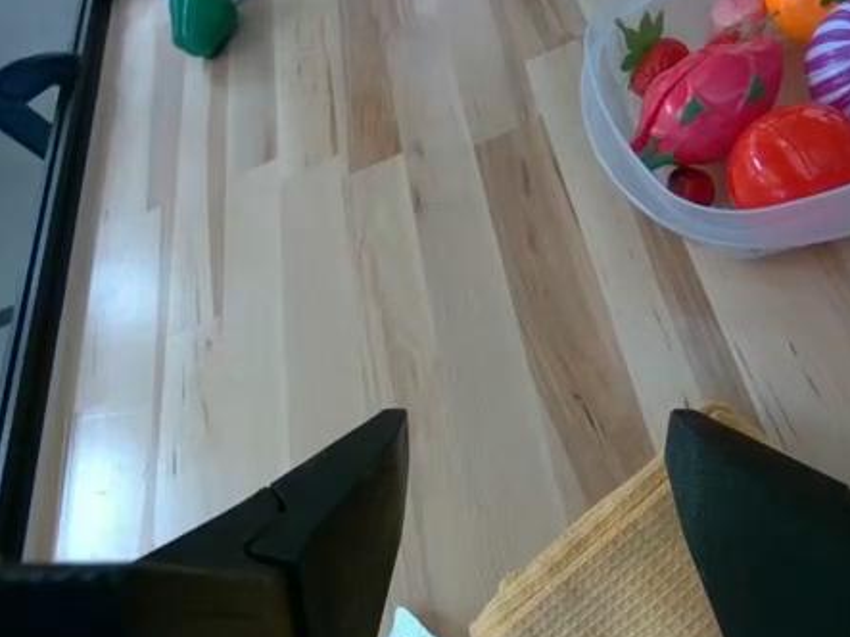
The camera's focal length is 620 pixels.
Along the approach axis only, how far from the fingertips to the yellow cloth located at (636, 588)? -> 2.8 in.
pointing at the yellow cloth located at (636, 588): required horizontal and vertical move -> Right by 1.5 in, then down by 3.8 in.
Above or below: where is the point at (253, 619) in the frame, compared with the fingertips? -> Below.
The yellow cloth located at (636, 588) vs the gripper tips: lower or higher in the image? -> Lower.
